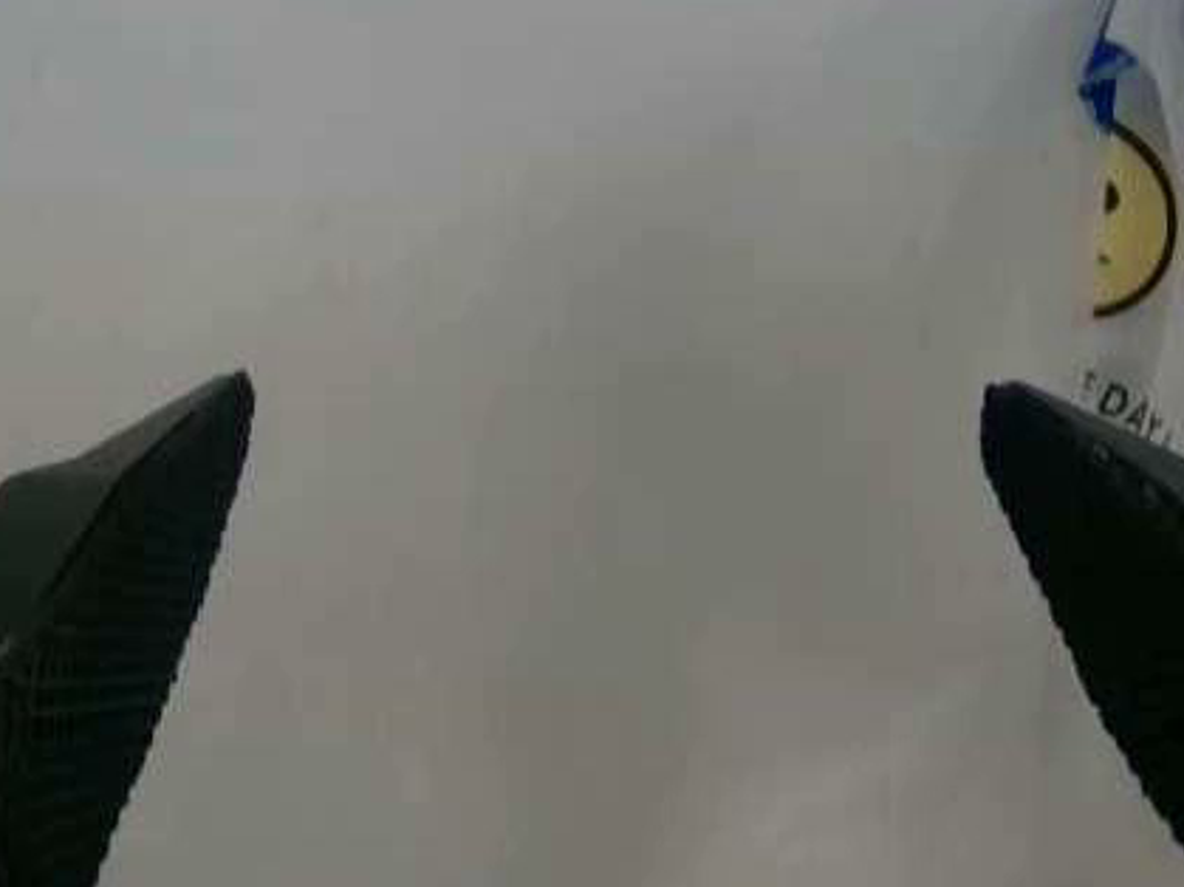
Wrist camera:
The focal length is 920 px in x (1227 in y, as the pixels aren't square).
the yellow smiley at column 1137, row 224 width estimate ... 4cm
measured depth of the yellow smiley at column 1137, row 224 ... 50cm
